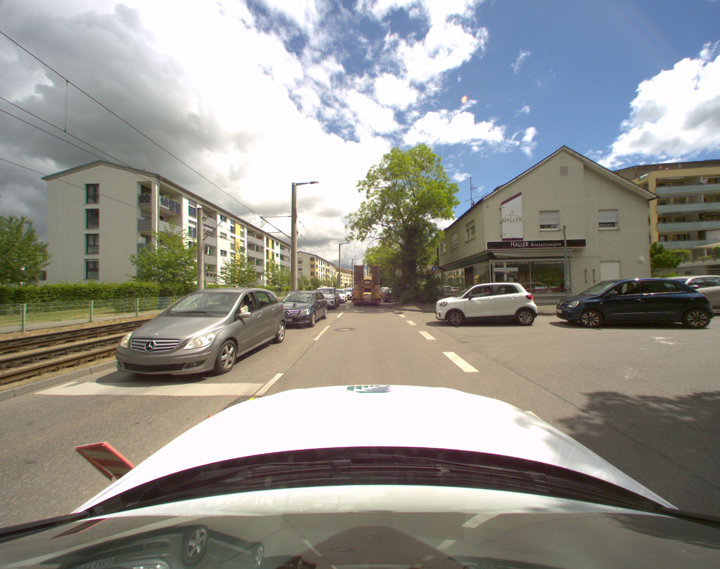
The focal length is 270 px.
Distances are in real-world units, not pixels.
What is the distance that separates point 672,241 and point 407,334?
5511cm

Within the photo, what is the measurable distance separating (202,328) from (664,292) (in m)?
12.5

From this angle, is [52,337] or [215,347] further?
[52,337]

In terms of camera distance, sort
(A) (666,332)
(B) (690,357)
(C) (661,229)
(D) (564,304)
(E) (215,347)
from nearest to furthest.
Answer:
1. (E) (215,347)
2. (B) (690,357)
3. (A) (666,332)
4. (D) (564,304)
5. (C) (661,229)

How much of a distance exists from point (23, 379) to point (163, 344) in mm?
3516

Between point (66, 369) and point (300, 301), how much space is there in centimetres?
796

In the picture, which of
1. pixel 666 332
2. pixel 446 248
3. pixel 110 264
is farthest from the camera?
pixel 110 264

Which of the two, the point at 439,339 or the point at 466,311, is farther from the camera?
the point at 466,311

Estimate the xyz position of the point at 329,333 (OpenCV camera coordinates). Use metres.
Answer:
(-1.25, 1.76, 9.49)

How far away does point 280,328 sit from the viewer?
7739 mm

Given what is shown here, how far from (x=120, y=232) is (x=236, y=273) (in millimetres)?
12633

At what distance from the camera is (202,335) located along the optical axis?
476 cm

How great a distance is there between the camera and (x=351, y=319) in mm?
13425

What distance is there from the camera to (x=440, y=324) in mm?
10565

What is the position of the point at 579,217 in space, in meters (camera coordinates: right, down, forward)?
(13.08, -3.92, 16.43)

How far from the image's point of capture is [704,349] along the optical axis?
5.55 m

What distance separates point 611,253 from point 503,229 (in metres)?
6.87

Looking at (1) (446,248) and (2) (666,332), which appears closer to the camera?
(2) (666,332)

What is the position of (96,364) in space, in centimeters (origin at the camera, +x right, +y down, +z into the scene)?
(-584, 176, 586)

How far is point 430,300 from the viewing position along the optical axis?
20.6 metres

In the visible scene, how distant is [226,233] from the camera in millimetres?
43390

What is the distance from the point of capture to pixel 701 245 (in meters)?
36.6

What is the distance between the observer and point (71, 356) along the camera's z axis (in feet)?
24.0
